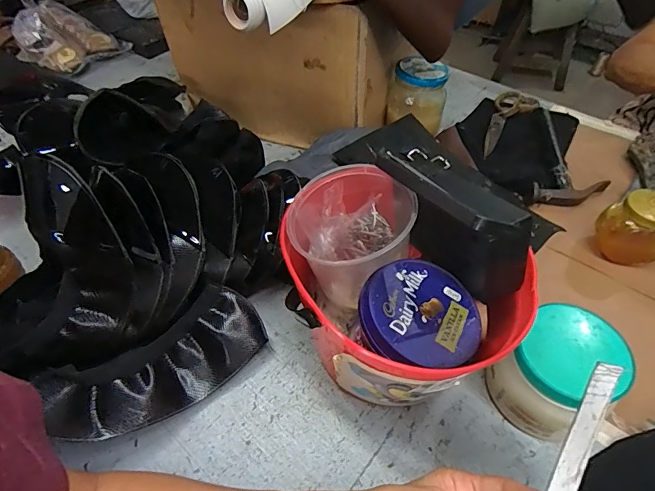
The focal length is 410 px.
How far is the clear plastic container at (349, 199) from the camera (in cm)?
39.6
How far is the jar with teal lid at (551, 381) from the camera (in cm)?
37.8
